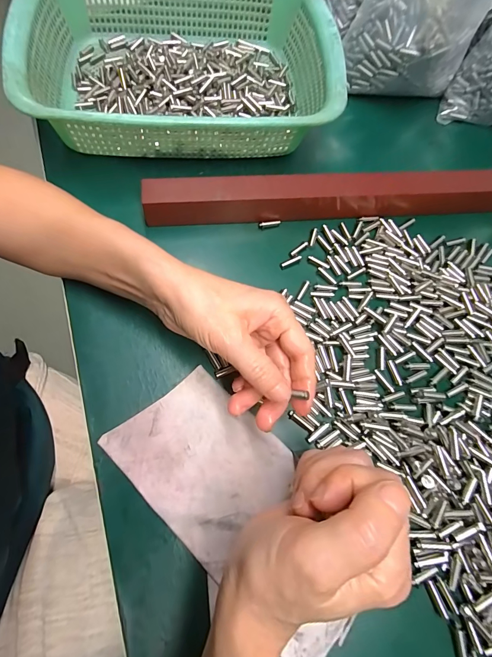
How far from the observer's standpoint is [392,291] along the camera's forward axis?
0.312 metres

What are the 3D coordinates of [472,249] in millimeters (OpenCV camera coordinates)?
(220, -81, 334)

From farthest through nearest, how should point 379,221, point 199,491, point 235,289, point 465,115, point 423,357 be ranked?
point 465,115
point 379,221
point 423,357
point 199,491
point 235,289

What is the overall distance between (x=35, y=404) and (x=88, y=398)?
0.583 ft

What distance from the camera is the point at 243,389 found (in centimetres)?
23.3

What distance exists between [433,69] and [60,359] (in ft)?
1.939

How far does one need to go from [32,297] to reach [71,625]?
1.202 feet

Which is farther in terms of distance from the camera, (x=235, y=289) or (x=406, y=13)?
(x=406, y=13)

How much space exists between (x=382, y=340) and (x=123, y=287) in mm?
217

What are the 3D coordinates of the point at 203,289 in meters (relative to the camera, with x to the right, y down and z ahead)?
(-0.027, -0.027, 0.205)

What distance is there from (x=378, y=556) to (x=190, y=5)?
0.500 metres

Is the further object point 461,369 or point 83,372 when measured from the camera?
point 461,369

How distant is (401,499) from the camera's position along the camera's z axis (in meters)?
0.156

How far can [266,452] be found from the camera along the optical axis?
0.265 m

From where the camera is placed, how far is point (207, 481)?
253 mm

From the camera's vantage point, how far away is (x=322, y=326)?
29.2 centimetres

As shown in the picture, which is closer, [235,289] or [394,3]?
[235,289]

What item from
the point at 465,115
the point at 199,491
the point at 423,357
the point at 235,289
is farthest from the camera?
the point at 465,115

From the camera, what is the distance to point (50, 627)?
29.6 centimetres

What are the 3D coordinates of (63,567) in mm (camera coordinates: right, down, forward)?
(-156, 196, 303)

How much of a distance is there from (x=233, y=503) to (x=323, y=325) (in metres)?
0.150

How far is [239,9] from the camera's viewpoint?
1.105ft

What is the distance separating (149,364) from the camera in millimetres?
270
